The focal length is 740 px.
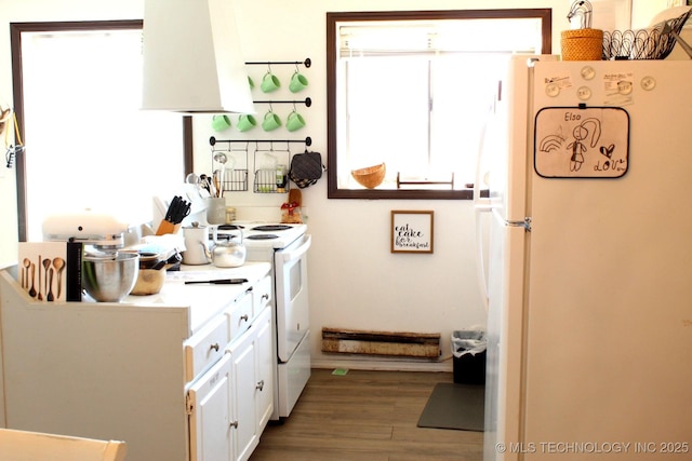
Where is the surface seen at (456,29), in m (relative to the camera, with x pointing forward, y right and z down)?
(4.50, 0.68, -1.23)

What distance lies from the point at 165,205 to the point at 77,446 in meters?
2.25

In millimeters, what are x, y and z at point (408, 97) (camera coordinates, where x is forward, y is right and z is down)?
(4633, 391, -836)

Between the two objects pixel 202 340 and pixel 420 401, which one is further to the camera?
pixel 420 401

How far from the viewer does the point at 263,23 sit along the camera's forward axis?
14.8 feet

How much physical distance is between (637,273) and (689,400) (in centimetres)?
44

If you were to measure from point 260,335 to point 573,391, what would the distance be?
59.0 inches

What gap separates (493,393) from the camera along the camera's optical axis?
2736mm

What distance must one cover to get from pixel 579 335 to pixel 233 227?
2.28m

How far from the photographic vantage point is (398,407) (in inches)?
159

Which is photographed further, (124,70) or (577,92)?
(124,70)

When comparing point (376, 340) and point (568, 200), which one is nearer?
point (568, 200)

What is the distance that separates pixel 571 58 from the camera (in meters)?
2.35

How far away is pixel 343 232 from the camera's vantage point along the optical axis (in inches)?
181

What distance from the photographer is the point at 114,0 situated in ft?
14.9

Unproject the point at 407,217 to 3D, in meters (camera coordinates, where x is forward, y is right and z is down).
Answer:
(4.54, 0.38, -0.08)

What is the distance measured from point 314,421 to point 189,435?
146 centimetres

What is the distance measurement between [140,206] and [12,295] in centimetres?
230

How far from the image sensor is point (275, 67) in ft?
14.9

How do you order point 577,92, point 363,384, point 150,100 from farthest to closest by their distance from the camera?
1. point 363,384
2. point 150,100
3. point 577,92

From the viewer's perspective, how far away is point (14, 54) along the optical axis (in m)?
4.62

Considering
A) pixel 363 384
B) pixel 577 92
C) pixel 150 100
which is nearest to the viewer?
pixel 577 92

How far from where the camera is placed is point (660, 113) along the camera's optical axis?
227cm
